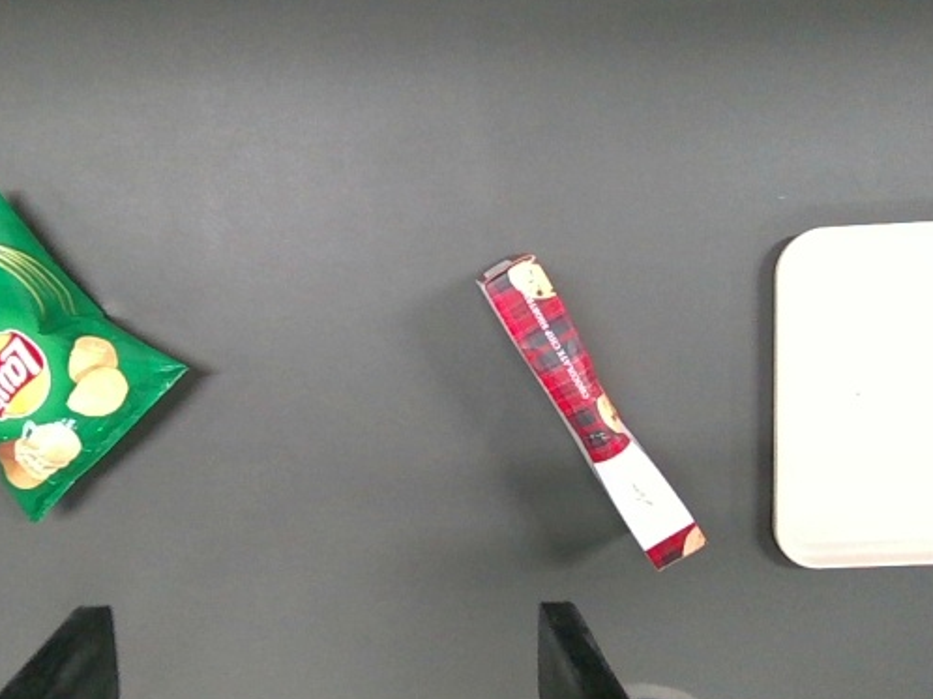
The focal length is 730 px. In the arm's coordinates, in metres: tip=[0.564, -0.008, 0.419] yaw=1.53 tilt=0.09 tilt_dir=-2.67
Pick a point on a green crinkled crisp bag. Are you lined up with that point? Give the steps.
Green crinkled crisp bag: at (10, 349)
Where the gripper would land: (379, 392)
Error right in the picture ≈ -0.256 m
Error up in the picture ≈ 0.041 m
Picture right, in the arm's axes = (cos(yaw), sin(yaw)) = (cos(1.53), sin(1.53)) = (0.041, 0.999)
Picture up, in the arm's axes = (-sin(yaw), cos(yaw)) = (-0.999, 0.041)
Move = error right * picture right + error up * picture up = -0.256 * (0.041, 0.999) + 0.041 * (-0.999, 0.041) = (-0.051, -0.254) m
Goal = tip + move = (0.564, -0.008) + (-0.051, -0.254) = (0.513, -0.262) m
Length of the move = sqrt((-0.051)^2 + (-0.254)^2) = 0.259 m
Lined up (within 0.02 m)? 0.259 >= 0.02, so no
